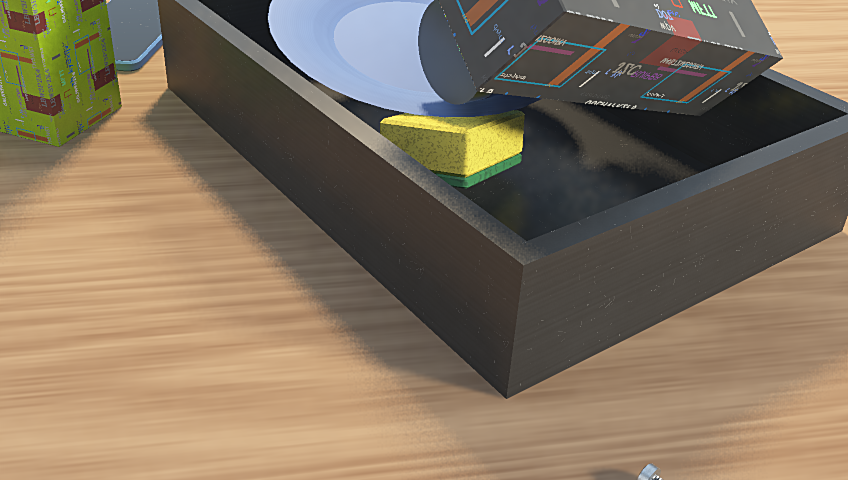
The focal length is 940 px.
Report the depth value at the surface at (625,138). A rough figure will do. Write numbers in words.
Sixty-four centimetres

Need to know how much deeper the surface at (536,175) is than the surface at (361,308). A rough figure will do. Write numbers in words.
Eleven centimetres

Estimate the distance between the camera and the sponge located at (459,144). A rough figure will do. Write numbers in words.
Fifty-one centimetres

